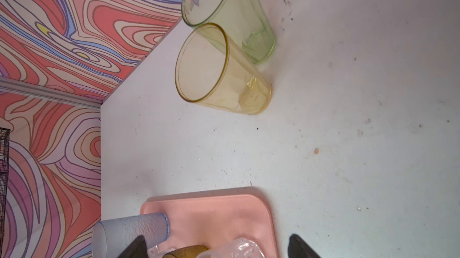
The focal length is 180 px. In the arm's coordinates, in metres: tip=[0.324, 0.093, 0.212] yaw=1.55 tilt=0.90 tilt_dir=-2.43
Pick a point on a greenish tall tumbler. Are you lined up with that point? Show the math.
Greenish tall tumbler: at (227, 5)
Where the gripper would land if lowered straight down: (306, 200)
Offset right in the image ≈ -0.030 m
Offset up in the image ≈ 0.201 m
Image right, in the arm's axes = (cos(yaw), sin(yaw)) = (cos(1.55), sin(1.55)) = (0.021, 1.000)
Image up, in the arm's axes = (-sin(yaw), cos(yaw)) = (-1.000, 0.021)
Move = offset right × image right + offset up × image up = -0.030 × (0.021, 1.000) + 0.201 × (-1.000, 0.021) = (-0.202, -0.026) m
Goal = tip + move = (0.324, 0.093) + (-0.202, -0.026) = (0.122, 0.067) m
Length of the move = √((-0.202)² + (-0.026)²) = 0.204 m
Lined up (within 0.02 m)? 0.204 ≥ 0.02, so no
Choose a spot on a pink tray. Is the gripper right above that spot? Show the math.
Pink tray: at (209, 221)
Where the gripper would land if lowered straight down: (306, 200)
Offset right in the image ≈ -0.177 m
Offset up in the image ≈ -0.052 m
Image right, in the arm's axes = (cos(yaw), sin(yaw)) = (cos(1.55), sin(1.55)) = (0.021, 1.000)
Image up, in the arm's axes = (-sin(yaw), cos(yaw)) = (-1.000, 0.021)
Move = offset right × image right + offset up × image up = -0.177 × (0.021, 1.000) + (-0.052) × (-1.000, 0.021) = (0.048, -0.178) m
Goal = tip + move = (0.324, 0.093) + (0.048, -0.178) = (0.372, -0.085) m
Length of the move = √(0.048² + (-0.178)²) = 0.184 m
Lined up (within 0.02 m)? 0.184 ≥ 0.02, so no
